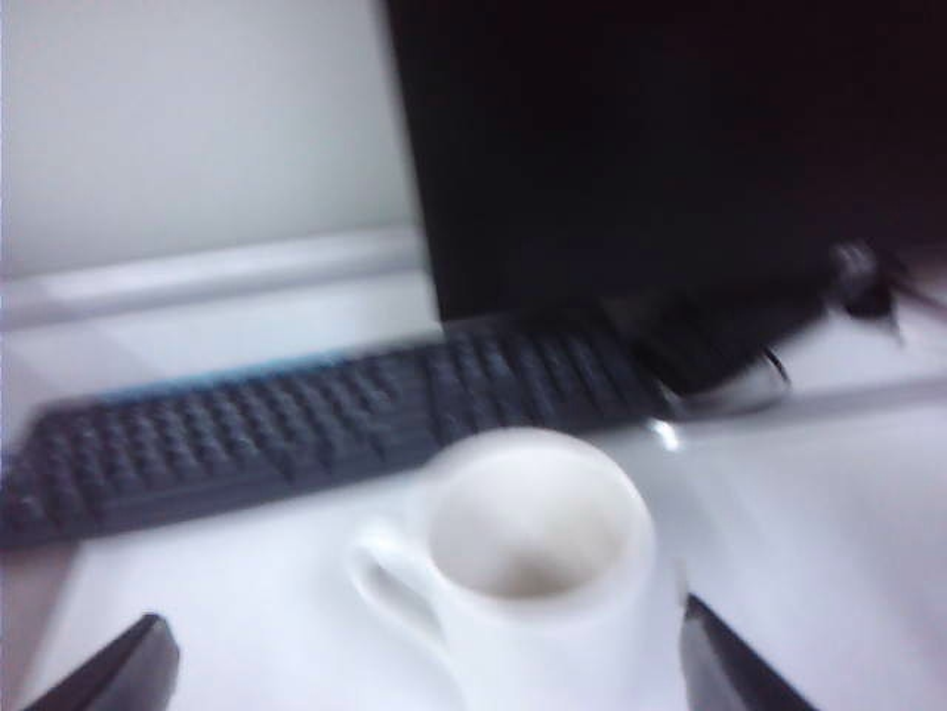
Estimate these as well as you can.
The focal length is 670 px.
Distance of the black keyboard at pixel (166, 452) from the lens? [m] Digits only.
0.437
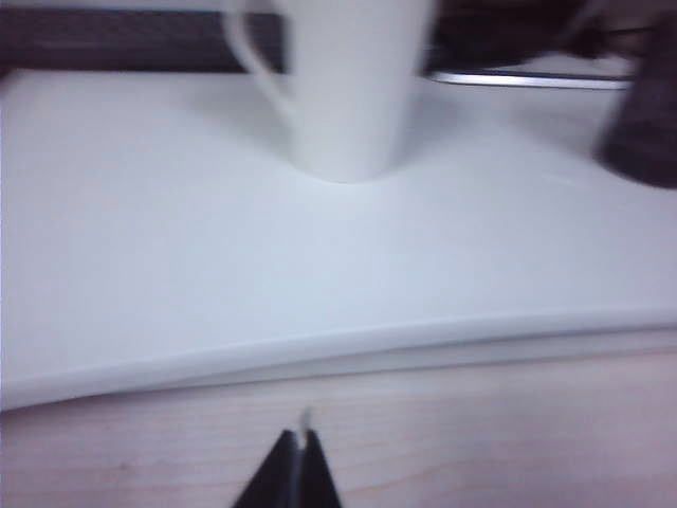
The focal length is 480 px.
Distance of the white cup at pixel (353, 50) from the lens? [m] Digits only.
0.252
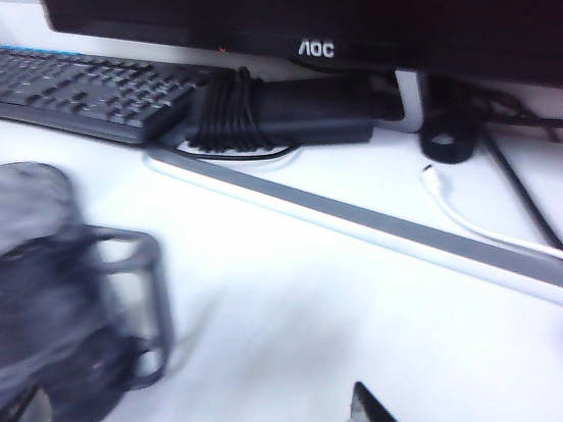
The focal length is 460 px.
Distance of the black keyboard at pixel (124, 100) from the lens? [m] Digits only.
0.404
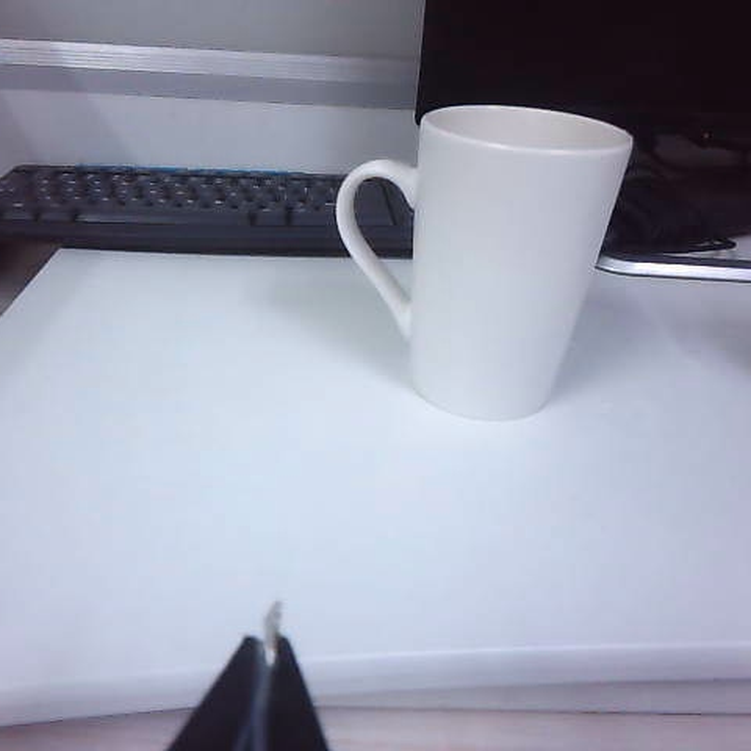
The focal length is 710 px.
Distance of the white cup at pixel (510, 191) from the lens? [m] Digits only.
0.267
